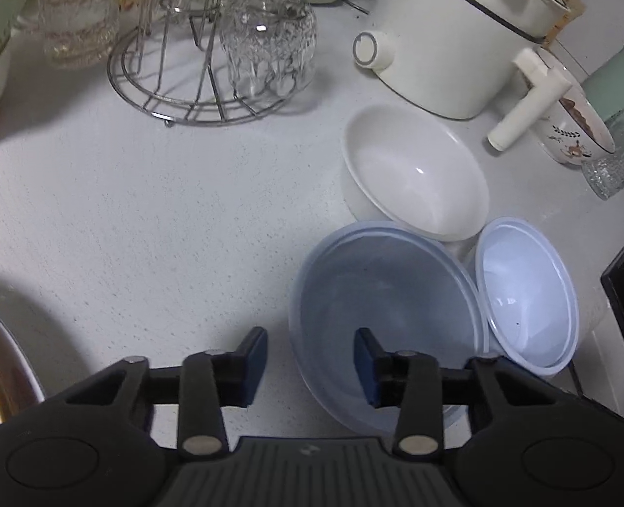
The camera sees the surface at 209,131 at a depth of 10.0 inches.
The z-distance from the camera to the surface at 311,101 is 11.8 inches.
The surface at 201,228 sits 8.7 inches from the camera.
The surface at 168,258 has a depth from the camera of 8.1 inches.
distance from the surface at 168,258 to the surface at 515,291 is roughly 10.5 inches
